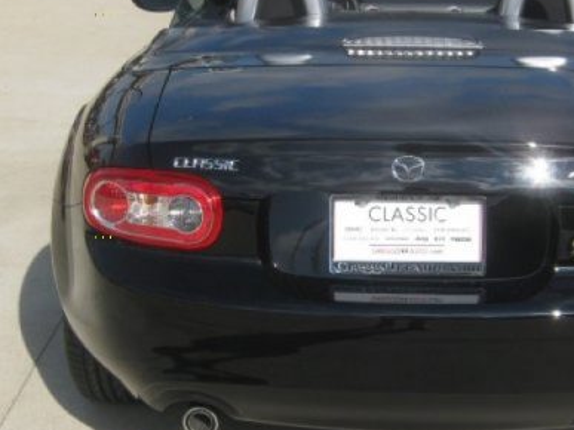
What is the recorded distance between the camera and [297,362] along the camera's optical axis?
3133mm

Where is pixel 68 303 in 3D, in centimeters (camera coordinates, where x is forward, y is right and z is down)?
(354, -55, 22)

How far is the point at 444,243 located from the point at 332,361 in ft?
1.19

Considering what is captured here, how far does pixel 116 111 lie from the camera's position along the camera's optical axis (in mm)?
3517

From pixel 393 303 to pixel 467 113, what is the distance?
0.49m

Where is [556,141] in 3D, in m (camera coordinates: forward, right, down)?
(3.09, 0.61, -0.17)

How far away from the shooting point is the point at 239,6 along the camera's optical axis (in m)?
4.28

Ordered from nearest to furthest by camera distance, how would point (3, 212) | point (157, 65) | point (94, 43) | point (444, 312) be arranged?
point (444, 312), point (157, 65), point (3, 212), point (94, 43)

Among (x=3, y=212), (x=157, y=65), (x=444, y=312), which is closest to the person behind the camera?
(x=444, y=312)

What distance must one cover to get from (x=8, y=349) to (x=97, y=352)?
1167 mm

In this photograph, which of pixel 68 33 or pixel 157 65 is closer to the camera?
pixel 157 65

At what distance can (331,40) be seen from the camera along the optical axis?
154 inches

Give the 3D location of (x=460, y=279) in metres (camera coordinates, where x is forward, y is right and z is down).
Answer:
(3.08, 0.39, 0.14)

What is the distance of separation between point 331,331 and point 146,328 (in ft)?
1.48

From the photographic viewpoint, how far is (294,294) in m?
3.11

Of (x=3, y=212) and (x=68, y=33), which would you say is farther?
(x=68, y=33)

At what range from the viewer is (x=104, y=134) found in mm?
3441

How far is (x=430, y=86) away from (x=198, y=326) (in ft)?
2.73

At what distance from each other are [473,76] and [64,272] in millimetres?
1149

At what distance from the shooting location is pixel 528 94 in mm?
3351

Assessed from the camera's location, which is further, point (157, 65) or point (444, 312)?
point (157, 65)

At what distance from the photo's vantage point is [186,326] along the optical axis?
3.18 meters

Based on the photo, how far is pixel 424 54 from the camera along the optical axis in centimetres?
370
